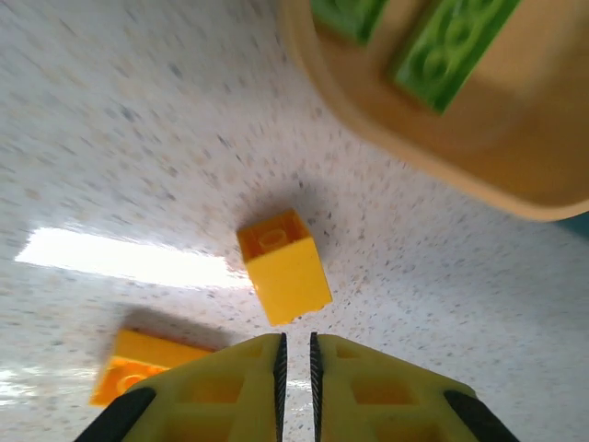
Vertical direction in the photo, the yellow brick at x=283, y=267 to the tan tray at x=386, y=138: up.
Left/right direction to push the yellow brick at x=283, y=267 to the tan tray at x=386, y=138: right.
